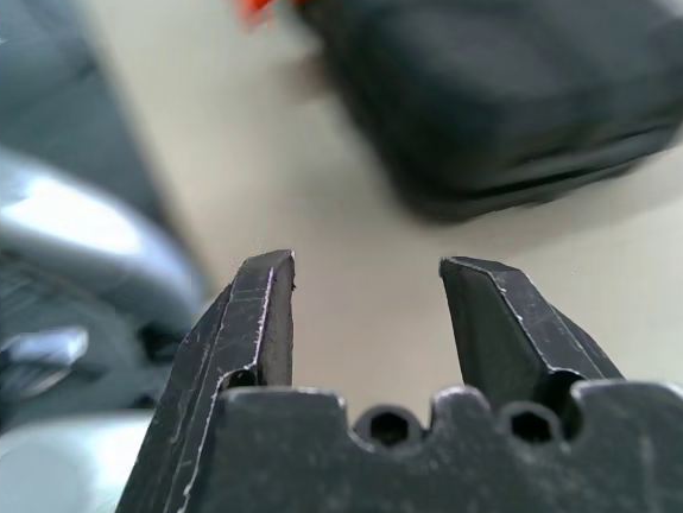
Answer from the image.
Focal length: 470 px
Need to know if point <185, 368> is further from the camera than point <2, 192>.
(A) No
(B) Yes
A
Of the two, point <33, 473> and point <339, 204>, which is closest to the camera?
(A) point <33, 473>
(B) point <339, 204>
B
Which one is less deep in the scene, point <522, 310> or point <327, 93>?
(A) point <327, 93>
(B) point <522, 310>
B
What distance is there between point <339, 204> and point <2, 192>?
(A) 29.4 centimeters
(B) 57.8 centimeters
A
Could you estimate how far point <178, 367> is from the camera?
(A) 12.1 centimeters
(B) 6.5 centimeters
(C) 22.6 centimeters
B
How far is point <522, 310> from point <185, 368>?
(A) 7.9 centimeters
(B) 5.0 centimeters
B
